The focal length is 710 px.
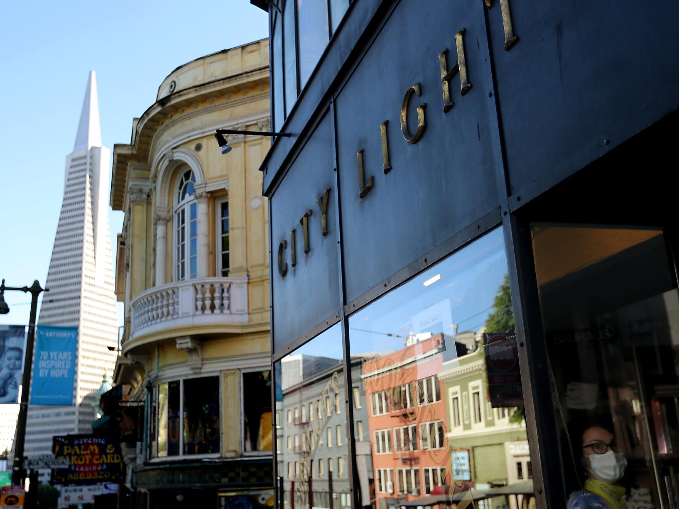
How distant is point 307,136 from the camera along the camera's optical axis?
722 cm

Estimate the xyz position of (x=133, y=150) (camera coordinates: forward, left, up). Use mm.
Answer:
(22869, 6614, 3360)

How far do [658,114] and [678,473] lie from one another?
9.29ft

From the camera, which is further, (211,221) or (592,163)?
(211,221)

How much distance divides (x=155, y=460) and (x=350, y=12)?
1495 centimetres

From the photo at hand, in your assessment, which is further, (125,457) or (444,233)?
(125,457)

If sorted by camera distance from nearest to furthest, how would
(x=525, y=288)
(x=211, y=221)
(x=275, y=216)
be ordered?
(x=525, y=288), (x=275, y=216), (x=211, y=221)

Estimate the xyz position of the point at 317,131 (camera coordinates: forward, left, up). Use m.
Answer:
(6.89, 0.21, 1.19)

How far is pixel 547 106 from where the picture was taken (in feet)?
10.9

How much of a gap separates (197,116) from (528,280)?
17.3 metres

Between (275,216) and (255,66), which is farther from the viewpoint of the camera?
(255,66)

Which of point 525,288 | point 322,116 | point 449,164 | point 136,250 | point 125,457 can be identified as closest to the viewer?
point 525,288

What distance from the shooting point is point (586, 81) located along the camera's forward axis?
3087 millimetres

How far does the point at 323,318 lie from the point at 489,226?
3006 mm

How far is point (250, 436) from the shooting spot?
16.9 meters

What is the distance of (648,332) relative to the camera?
4732mm

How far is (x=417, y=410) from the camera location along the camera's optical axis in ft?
15.6

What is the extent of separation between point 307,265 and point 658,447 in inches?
142

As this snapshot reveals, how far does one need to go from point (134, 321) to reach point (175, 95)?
6251 mm

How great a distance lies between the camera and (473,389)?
409 centimetres

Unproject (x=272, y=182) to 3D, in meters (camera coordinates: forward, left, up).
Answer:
(8.47, 0.80, 0.85)

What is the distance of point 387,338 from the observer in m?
5.25

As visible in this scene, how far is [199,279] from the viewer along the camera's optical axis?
1739cm
